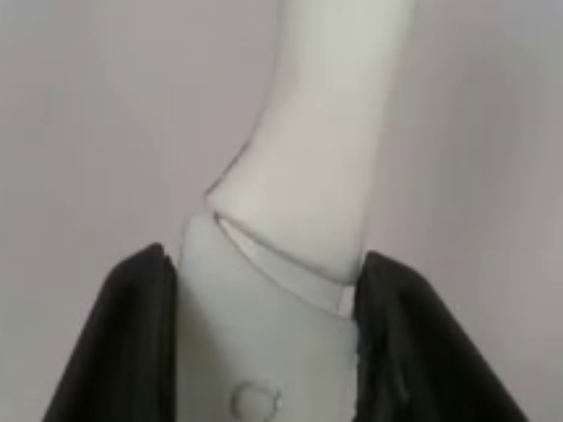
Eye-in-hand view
Where along the depth axis is the surface at 269,196, counting from the camera in inches? Roughly is fine.

Depth: 4 inches.

What's the 3D distance the surface at 269,196 to the surface at 248,373 in inches? Roughly is fine.

Estimated: 1 inch.

Compute the norm of the vector from the surface at 306,379 to the surface at 256,175. In inches, please. Roughly is fine.

The distance is about 1 inch.

Please give distance of the surface at 170,121 from the surface at 230,365. In inches, please. Roughly is fine.

My estimate is 5 inches.

